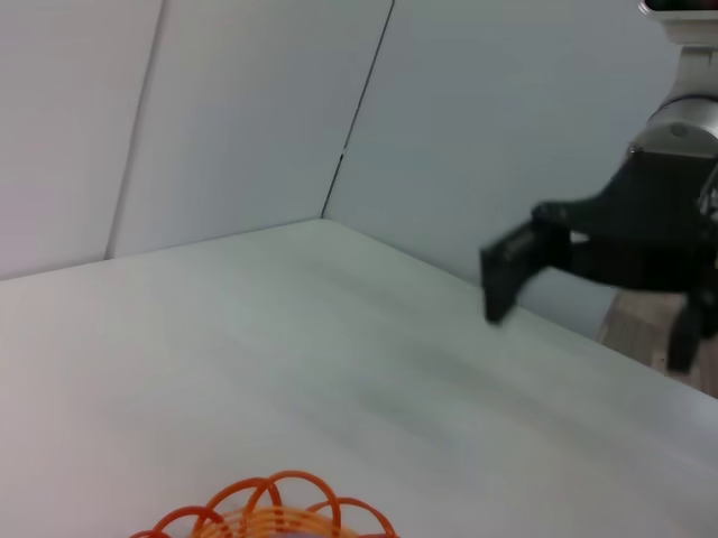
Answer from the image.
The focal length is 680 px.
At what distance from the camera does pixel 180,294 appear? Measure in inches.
21.5 in from the camera.
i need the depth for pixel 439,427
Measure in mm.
That's 484 mm.
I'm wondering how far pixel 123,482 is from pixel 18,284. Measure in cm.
About 20.8 cm apart.
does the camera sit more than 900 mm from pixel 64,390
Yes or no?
No.
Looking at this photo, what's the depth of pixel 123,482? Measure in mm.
338 mm from the camera.
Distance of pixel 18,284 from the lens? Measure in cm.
That's 47.9 cm.
